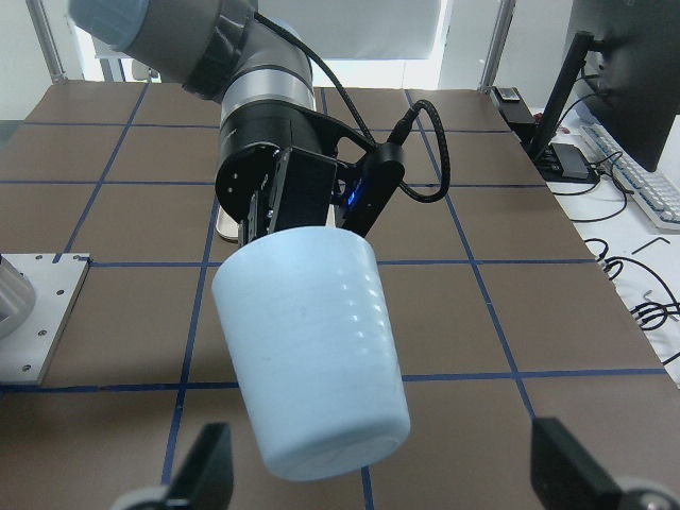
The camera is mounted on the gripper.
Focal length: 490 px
> depth from camera for point 426,155
Reply in plain English.
As far as I can tell, point 426,155 is 1156 millimeters from the camera.
> Would you say point 617,472 lies more than 1000 millimeters from where the camera is? Write 1 for yes and 0 for no.
0
> Please tell me the depth of point 370,48 as seen from the camera. Reply in plain English.
The photo places point 370,48 at a depth of 1802 millimeters.
> So how much further back is point 460,376 than point 606,487, then? Reply in plain English.
Behind point 606,487, at a greater camera distance, sits point 460,376, by 605 millimeters.
